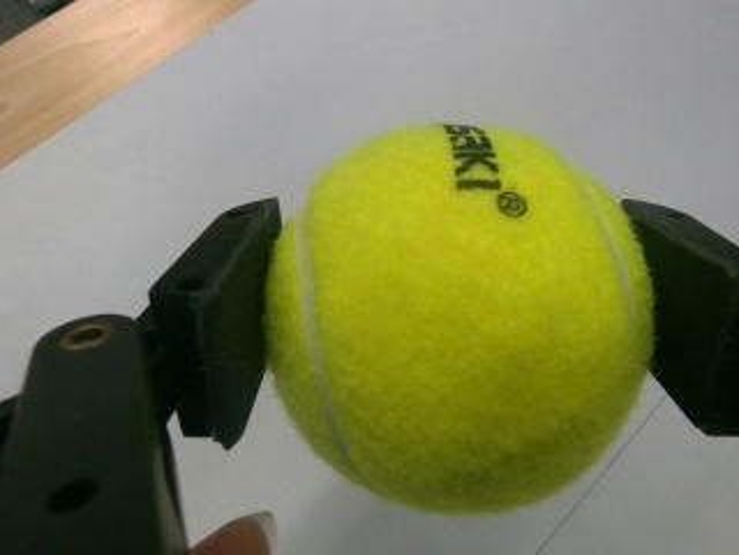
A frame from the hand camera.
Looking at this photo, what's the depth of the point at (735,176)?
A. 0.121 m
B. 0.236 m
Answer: B.
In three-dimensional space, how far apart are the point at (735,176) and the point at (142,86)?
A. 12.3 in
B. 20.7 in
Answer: A.
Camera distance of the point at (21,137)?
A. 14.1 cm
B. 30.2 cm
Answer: B.
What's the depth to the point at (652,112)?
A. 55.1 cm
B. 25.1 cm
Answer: B.
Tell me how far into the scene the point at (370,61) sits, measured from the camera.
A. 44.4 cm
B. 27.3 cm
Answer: B.
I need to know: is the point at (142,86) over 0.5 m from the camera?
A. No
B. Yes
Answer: A.
